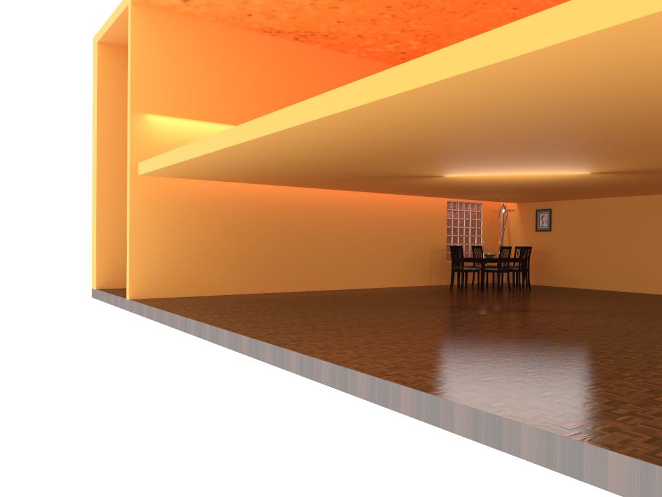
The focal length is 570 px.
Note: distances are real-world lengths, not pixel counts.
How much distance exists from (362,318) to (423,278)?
5.25 m

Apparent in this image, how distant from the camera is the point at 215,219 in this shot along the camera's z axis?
8828 millimetres

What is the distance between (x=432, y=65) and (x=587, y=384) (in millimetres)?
2074

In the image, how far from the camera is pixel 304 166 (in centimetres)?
668

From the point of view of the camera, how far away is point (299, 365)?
4.30m

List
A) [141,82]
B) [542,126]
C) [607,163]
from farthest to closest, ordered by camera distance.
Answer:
1. [141,82]
2. [607,163]
3. [542,126]

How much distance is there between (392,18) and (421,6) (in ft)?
1.85

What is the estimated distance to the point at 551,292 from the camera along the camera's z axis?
9.97 meters

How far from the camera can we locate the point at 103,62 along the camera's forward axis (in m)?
9.78

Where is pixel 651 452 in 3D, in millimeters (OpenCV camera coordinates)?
(1293, 819, 2309)

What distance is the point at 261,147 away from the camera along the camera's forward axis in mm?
5352

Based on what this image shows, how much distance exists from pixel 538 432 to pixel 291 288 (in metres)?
7.20

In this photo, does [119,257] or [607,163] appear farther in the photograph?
[119,257]

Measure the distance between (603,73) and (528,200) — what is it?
8799 millimetres

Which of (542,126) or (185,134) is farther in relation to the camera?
(185,134)

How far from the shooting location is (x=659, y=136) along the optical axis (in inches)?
183

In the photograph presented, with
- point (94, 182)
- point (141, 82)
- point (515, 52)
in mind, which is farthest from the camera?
point (94, 182)

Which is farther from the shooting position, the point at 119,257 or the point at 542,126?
the point at 119,257

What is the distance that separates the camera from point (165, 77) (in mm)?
8357

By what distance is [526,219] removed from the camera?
39.6 ft

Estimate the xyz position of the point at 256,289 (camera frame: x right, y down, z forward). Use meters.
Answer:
(-1.20, 0.66, 9.24)

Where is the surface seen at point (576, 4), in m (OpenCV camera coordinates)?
(1.05, -1.04, 2.45)

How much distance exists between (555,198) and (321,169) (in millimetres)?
6022
